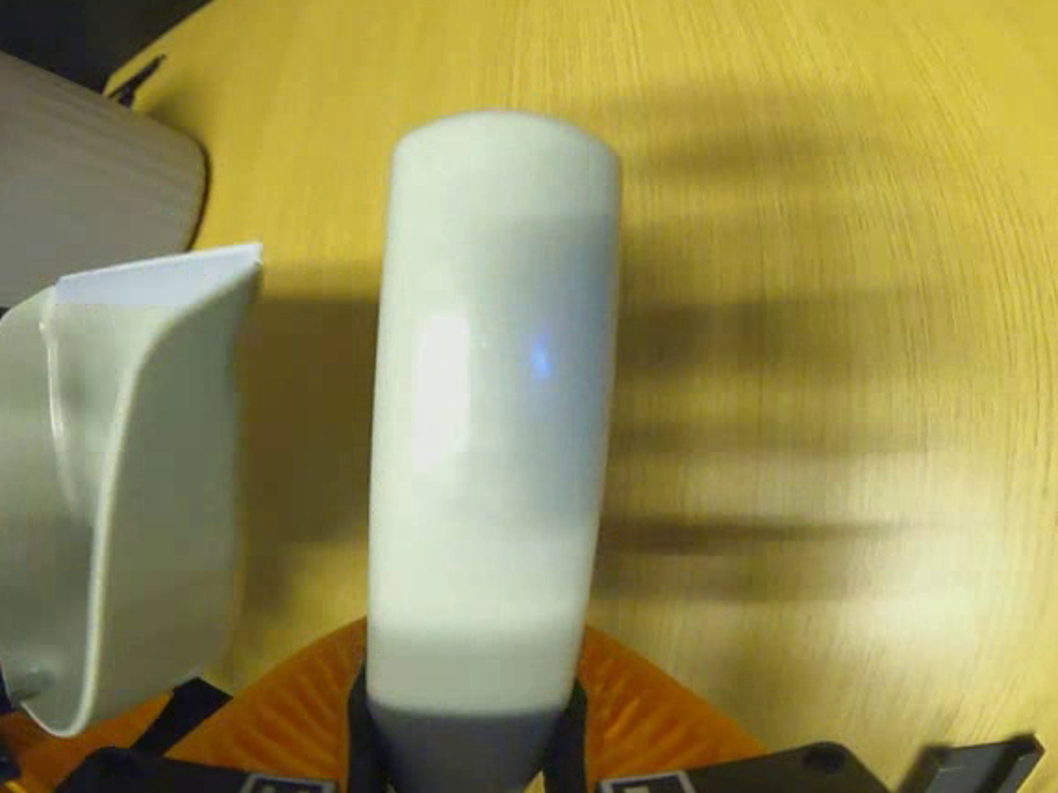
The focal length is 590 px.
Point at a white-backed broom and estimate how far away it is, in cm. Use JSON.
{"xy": [488, 417], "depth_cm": 8.6}
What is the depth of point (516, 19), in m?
0.307
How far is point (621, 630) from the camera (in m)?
0.229
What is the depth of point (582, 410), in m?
0.089
